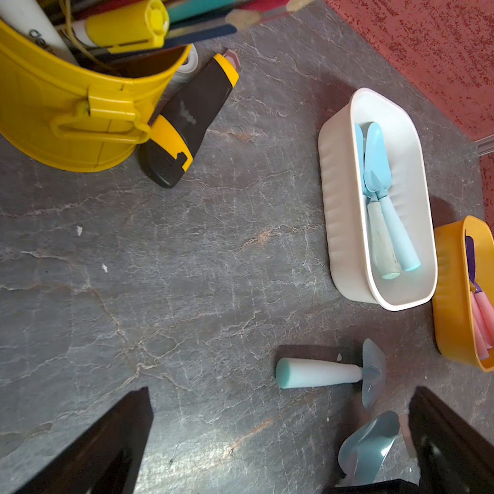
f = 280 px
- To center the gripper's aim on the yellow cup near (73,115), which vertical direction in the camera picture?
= up
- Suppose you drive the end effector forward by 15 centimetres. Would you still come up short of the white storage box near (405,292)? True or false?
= true
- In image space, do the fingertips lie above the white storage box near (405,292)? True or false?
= false
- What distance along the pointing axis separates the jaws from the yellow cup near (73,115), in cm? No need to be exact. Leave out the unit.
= 7
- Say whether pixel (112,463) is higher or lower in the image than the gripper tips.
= lower
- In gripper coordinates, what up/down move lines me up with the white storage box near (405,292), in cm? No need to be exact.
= down 13
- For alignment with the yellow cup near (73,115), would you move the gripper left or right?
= left
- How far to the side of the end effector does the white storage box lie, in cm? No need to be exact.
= right 17
